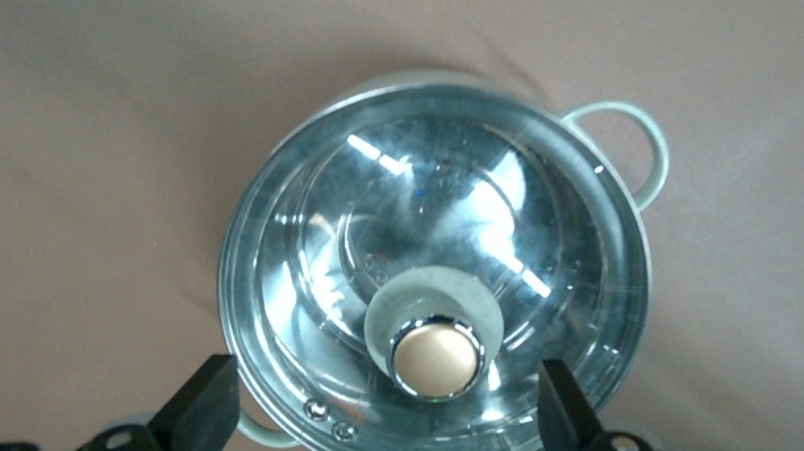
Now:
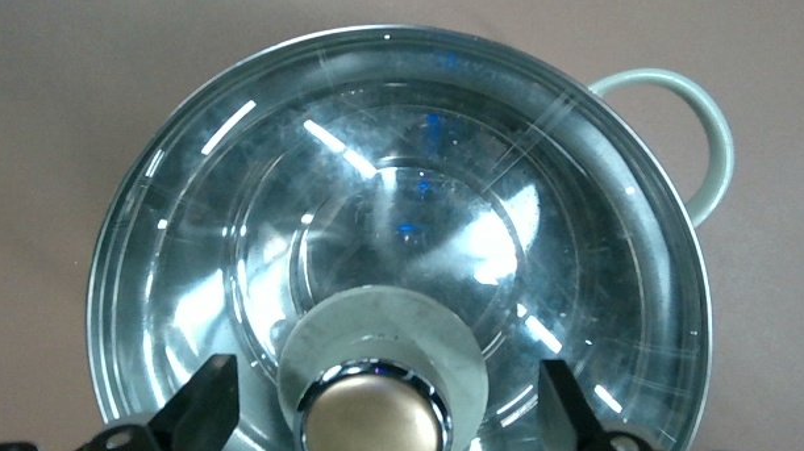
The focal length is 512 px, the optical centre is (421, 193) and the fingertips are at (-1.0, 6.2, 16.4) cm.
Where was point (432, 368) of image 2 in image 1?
[468, 317]
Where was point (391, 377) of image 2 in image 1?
[444, 324]
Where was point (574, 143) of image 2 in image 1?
[556, 155]
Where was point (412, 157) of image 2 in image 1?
[428, 159]
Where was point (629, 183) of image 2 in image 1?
[595, 184]
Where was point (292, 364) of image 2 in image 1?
[376, 320]
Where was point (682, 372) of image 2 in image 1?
[633, 303]
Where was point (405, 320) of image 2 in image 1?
[449, 287]
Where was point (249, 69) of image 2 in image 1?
[319, 120]
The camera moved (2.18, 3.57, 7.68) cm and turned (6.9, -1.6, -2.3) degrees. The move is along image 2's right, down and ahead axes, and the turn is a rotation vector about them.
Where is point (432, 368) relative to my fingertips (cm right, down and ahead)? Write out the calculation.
Match in image 1: (468, 317)
Lens distortion: small
Corrected for the turn = (468, 317) rotated by (-6.9, 1.6, 2.3) degrees = (478, 387)
Disparity in x = 478 - 432 = 46 px
Pixels from centre = 478 - 421 = 57 px
Depth = (focal length * move right - pixels from centre * move ahead) / disparity = (512 * 2.18 - 57 * 7.68) / 46 = (1116.16 - 437.76) / 46 = 678.4 / 46 = 14.7 cm
Right of the camera = (x - centre x) * depth / focal length = (432 - 421) * 14.7 / 512 = 0.3 cm
Down from the camera = (y - centre y) * depth / focal length = (368 - 193) * 14.7 / 512 = 5.0 cm
Offset = (right, down, depth) - fingertips = (0.3, 5.0, 14.7) - (-1.0, 6.2, 16.4) = (1.3, -1.2, -1.7) cm
Between the fingers? maybe
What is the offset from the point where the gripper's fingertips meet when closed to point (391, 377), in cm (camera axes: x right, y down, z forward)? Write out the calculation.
Match in image 1: (444, 324)
Lens distortion: small
Corrected for the turn = (444, 324) rotated by (-6.9, 1.6, 2.3) degrees = (453, 394)
Disparity in x = 453 - 391 = 62 px
Pixels from centre = 453 - 421 = 32 px
Depth = (focal length * move right - pixels from centre * move ahead) / disparity = (512 * 2.18 - 32 * 7.68) / 62 = (1116.16 - 245.76) / 62 = 870.4 / 62 = 14.0 cm
Right of the camera = (x - centre x) * depth / focal length = (391 - 421) * 14.0 / 512 = -0.8 cm
Down from the camera = (y - centre y) * depth / focal length = (377 - 193) * 14.0 / 512 = 5.0 cm
Offset = (right, down, depth) - fingertips = (-0.8, 5.0, 14.0) - (-1.0, 6.2, 16.4) = (0.2, -1.2, -2.4) cm
Between the fingers? maybe
